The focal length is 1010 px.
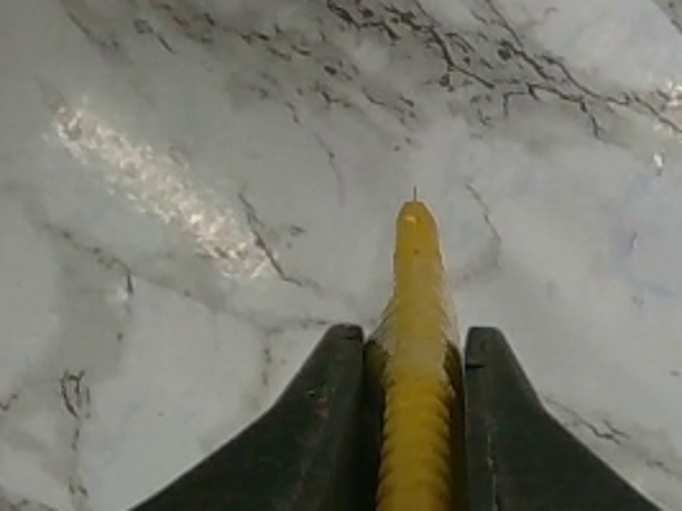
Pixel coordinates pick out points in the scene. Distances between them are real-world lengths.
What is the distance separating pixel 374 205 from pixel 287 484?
17.6cm

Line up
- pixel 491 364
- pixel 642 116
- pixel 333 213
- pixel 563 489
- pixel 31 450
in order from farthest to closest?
pixel 31 450, pixel 333 213, pixel 642 116, pixel 491 364, pixel 563 489

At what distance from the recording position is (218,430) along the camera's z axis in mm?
282

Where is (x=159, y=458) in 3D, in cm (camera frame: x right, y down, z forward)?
(-4.9, 5.6, 28.7)

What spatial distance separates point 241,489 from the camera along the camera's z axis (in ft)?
0.296

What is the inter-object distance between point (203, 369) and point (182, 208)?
0.044 metres

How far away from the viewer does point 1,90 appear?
0.281 m

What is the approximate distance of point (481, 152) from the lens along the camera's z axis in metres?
0.255

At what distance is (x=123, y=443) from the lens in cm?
28.8

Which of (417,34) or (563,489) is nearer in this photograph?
(563,489)

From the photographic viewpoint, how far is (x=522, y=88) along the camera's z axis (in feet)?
0.823

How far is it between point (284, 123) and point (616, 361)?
10.6 cm

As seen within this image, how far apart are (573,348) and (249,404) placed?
8.9 cm

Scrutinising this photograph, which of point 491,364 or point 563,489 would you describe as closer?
point 563,489

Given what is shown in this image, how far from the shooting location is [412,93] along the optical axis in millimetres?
257

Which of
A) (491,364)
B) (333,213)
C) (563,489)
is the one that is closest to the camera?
(563,489)

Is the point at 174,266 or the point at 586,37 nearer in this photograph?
the point at 586,37

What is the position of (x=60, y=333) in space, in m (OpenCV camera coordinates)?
(-0.076, 0.021, 0.287)

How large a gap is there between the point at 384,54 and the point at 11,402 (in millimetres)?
143

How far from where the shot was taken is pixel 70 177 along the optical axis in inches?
11.02

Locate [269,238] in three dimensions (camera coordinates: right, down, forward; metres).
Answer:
(-0.018, -0.005, 0.271)

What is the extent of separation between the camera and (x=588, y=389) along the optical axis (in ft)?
0.848
